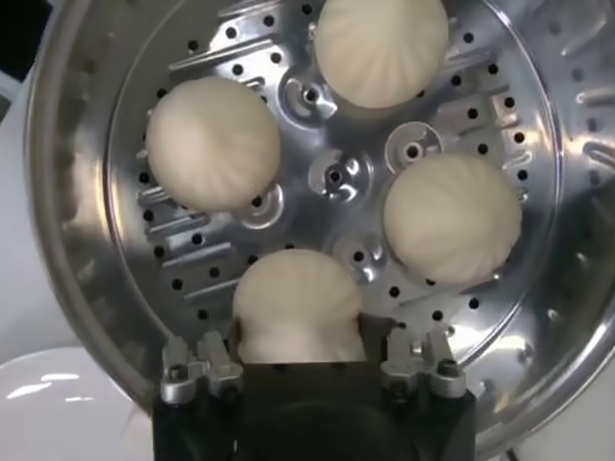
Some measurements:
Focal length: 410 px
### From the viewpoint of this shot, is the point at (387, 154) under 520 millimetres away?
yes

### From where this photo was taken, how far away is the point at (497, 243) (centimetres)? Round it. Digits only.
22

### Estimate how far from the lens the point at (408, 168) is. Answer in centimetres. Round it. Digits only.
25

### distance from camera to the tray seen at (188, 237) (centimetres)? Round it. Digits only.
25

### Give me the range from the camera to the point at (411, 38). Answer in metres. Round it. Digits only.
0.22

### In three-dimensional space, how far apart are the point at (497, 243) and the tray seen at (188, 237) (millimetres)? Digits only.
178

